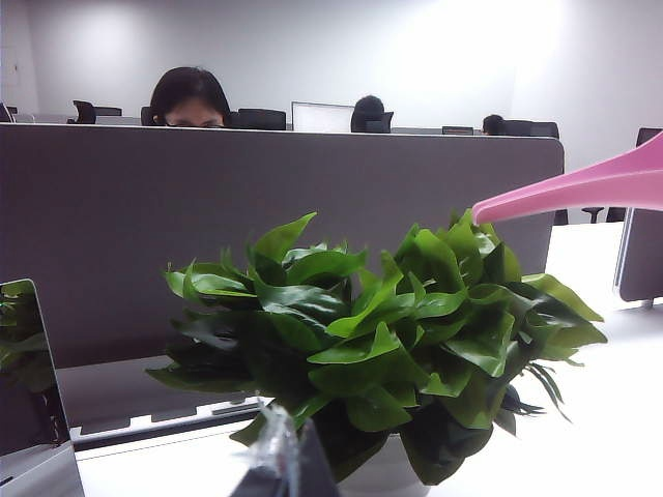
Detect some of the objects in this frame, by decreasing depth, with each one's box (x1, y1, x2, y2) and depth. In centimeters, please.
1. black office chair: [442, 126, 473, 136]; 470.7 cm
2. white monitor: [292, 101, 354, 133]; 407.8 cm
3. black office chair: [94, 107, 122, 116]; 344.1 cm
4. black office chair: [231, 109, 286, 130]; 299.0 cm
5. dark desk divider: [0, 124, 564, 368]; 58.2 cm
6. green potted plant: [149, 213, 606, 486]; 27.1 cm

